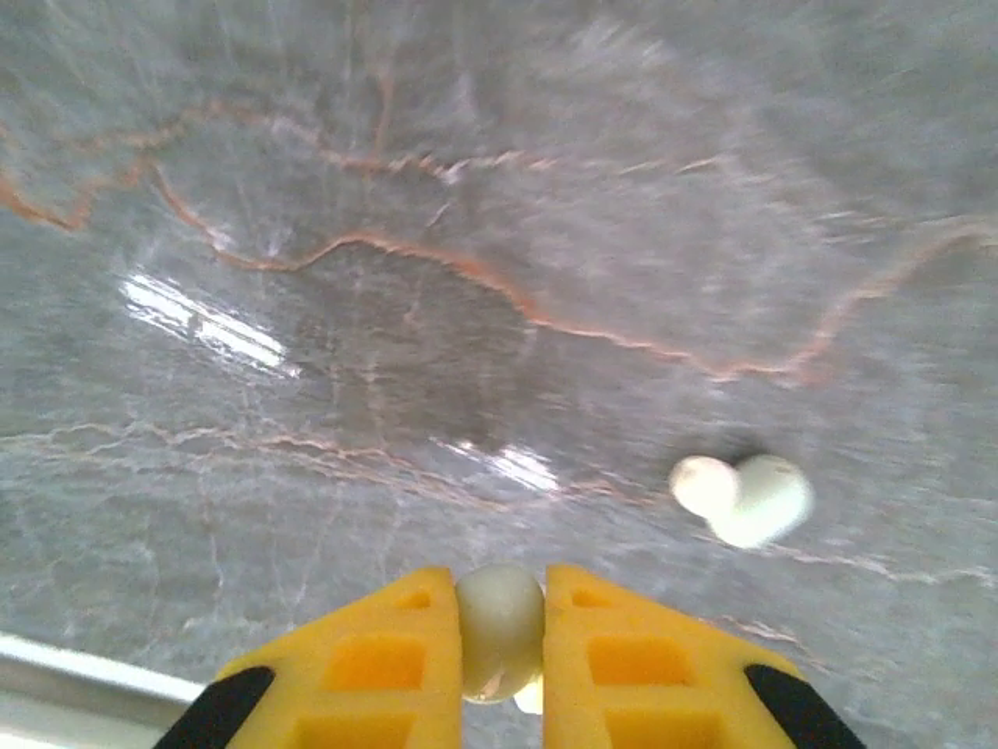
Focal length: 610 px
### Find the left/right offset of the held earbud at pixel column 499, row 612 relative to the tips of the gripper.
0.1 centimeters left

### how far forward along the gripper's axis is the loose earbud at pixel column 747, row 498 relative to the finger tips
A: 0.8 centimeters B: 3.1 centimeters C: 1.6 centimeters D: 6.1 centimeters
B

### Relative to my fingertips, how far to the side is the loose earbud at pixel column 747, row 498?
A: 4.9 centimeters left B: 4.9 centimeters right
B

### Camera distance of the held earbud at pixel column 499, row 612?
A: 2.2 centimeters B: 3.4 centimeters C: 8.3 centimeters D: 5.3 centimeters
C

